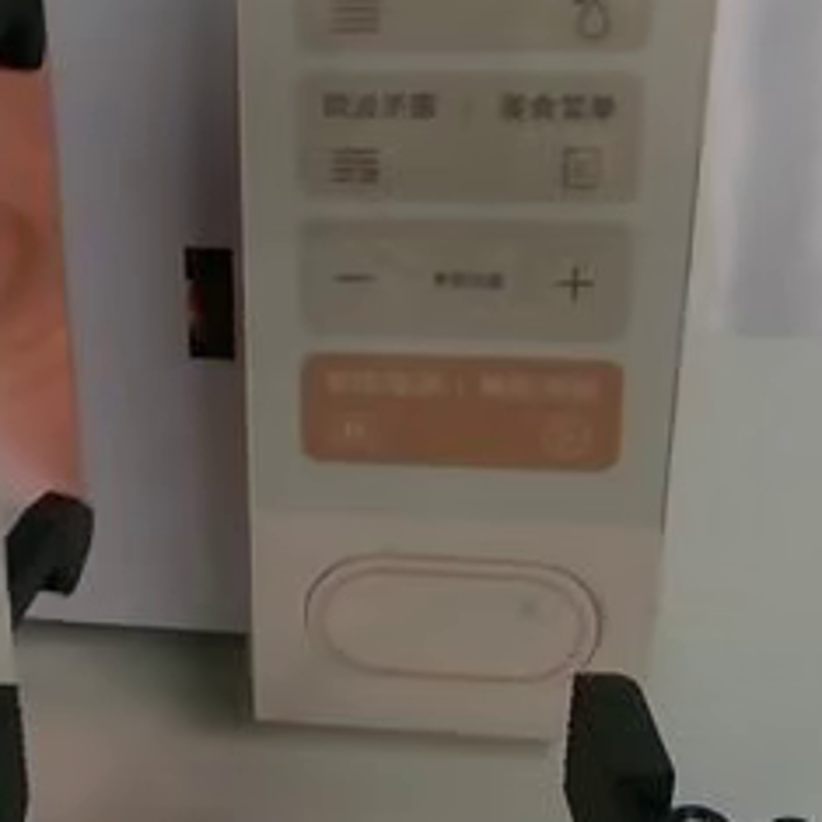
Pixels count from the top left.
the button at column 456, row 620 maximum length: 58 mm.
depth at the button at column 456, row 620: 273 mm.
